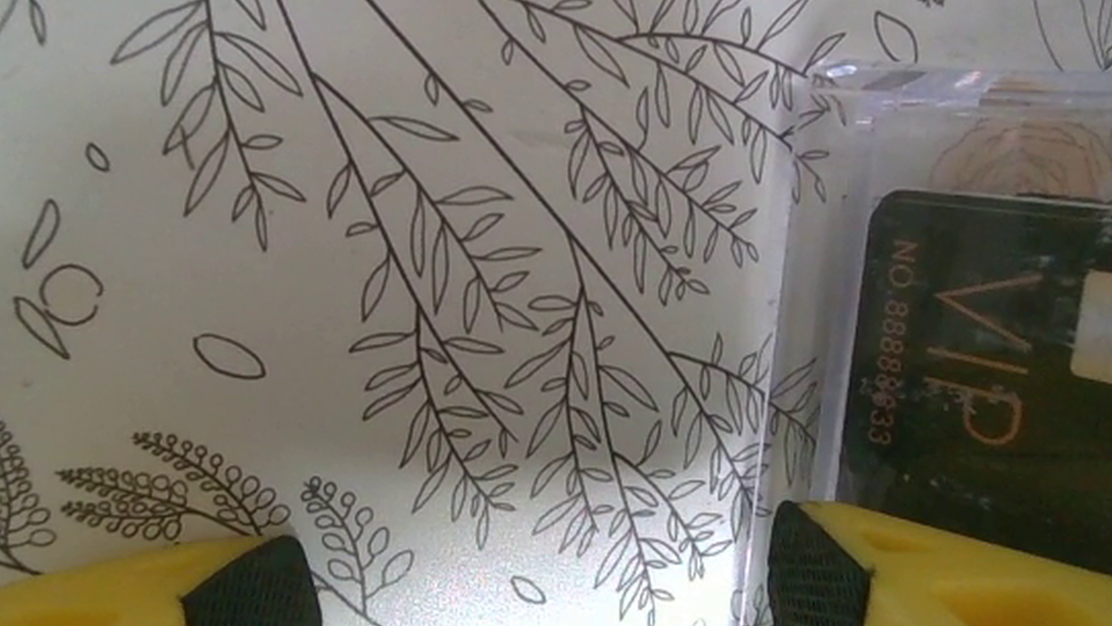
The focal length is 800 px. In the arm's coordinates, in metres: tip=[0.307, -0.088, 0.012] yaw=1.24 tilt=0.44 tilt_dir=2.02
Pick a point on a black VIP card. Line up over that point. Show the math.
Black VIP card: at (998, 370)
Going straight down, the gripper lands at: (514, 521)
Gap right in the image ≈ 0.049 m
Gap up in the image ≈ 0.021 m
Image right, in the arm's axes = (cos(yaw), sin(yaw)) = (cos(1.24), sin(1.24)) = (0.325, 0.946)
Image up, in the arm's axes = (-sin(yaw), cos(yaw)) = (-0.946, 0.325)
Move = gap right × image right + gap up × image up = 0.049 × (0.325, 0.946) + 0.021 × (-0.946, 0.325) = (-0.004, 0.053) m
Target = tip + move = (0.307, -0.088) + (-0.004, 0.053) = (0.303, -0.035) m
Distance to move = √((-0.004)² + 0.053²) = 0.053 m
Lined up before moving (within 0.02 m)? 0.053 ≥ 0.02, so no
